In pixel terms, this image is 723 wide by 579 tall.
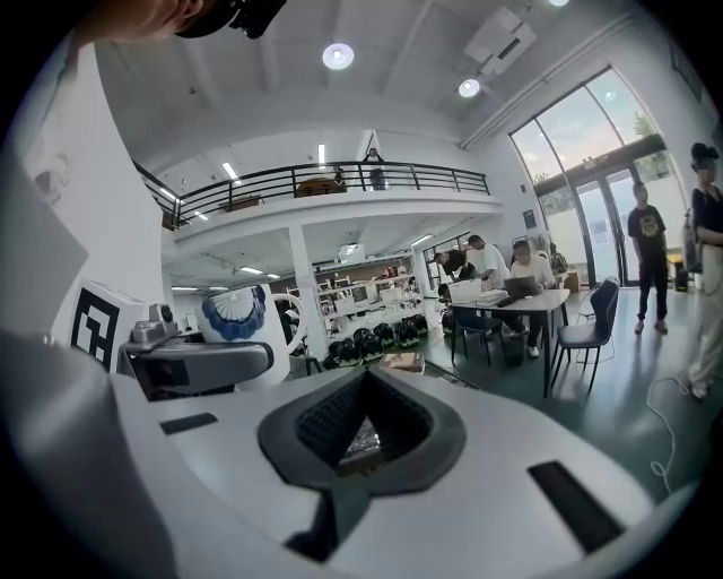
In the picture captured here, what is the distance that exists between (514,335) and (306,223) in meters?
3.64

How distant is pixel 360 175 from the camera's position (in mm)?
3187

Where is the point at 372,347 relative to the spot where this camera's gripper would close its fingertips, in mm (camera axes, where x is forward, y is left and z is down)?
(2277, -122, 808)

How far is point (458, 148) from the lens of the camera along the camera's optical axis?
403.1 centimetres

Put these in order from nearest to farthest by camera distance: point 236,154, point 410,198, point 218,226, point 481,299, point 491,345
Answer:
1. point 481,299
2. point 491,345
3. point 218,226
4. point 410,198
5. point 236,154

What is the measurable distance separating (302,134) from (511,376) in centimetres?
688.2

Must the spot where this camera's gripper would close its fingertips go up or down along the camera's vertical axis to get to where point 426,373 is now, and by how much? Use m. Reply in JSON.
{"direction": "down", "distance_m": 0.404}

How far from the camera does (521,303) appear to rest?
3.788 ft

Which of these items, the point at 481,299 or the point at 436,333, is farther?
the point at 436,333

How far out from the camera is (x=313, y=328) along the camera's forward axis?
279.6 centimetres

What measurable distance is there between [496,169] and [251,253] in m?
7.38

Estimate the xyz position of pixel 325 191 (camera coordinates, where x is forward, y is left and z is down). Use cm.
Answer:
(330.7, 81.5, -204.7)

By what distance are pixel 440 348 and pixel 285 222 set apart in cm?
326.2

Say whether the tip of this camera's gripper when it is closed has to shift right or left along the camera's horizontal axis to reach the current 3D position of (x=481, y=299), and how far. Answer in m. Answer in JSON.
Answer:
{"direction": "right", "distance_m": 1.120}

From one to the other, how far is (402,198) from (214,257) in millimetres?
4859

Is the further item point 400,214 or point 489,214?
point 489,214

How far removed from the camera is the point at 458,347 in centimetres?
223.8

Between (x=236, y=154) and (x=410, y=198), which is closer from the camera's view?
(x=410, y=198)

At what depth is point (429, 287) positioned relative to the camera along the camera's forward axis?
29.275 feet

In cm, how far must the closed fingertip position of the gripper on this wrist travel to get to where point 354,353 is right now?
238.5

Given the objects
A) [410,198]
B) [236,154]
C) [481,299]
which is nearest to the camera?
[481,299]

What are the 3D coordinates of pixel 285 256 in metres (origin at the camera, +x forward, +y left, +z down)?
(5.292, 2.605, -1.051)

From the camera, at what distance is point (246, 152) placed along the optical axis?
3.93 meters

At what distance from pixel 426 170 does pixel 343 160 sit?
132.30 inches

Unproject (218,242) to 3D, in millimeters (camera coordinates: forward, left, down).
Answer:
(2457, 2600, -811)

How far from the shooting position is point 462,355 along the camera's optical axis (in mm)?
1984

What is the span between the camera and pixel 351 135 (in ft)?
14.08
